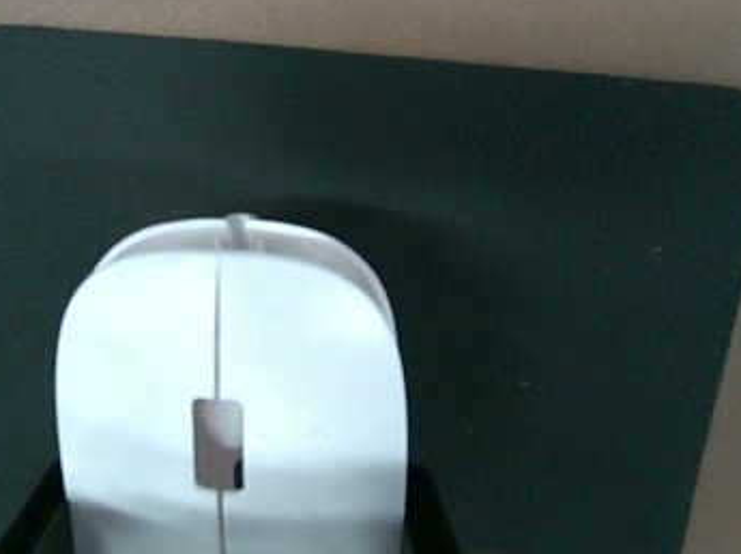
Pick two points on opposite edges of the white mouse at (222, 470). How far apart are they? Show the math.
Actual span ≈ 5.8 cm
Edges: (63, 470), (404, 470)
Span in the image = 404 - 63 = 341 px
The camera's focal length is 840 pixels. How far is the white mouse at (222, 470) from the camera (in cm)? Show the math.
Depth = focal length · actual span / span in the image = 840 · 5.8 / 341 = 14.3 cm
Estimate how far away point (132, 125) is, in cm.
17.1
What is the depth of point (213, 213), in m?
0.173
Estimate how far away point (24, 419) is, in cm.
19.0
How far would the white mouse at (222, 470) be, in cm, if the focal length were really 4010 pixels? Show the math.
Depth = focal length · actual span / span in the image = 4010 · 5.8 / 341 = 68.2 cm
